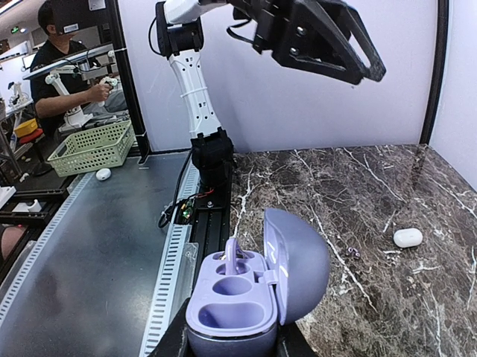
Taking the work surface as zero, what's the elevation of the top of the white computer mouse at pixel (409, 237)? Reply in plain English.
The top of the white computer mouse at pixel (409, 237) is 1.0 inches above the work surface.
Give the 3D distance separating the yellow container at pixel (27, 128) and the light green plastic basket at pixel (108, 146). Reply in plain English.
Between the yellow container at pixel (27, 128) and the light green plastic basket at pixel (108, 146), the distance is 101.2 inches.
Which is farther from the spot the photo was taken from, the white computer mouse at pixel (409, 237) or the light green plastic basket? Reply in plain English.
Of the pair the white computer mouse at pixel (409, 237) and the light green plastic basket, the one farther out is the light green plastic basket.
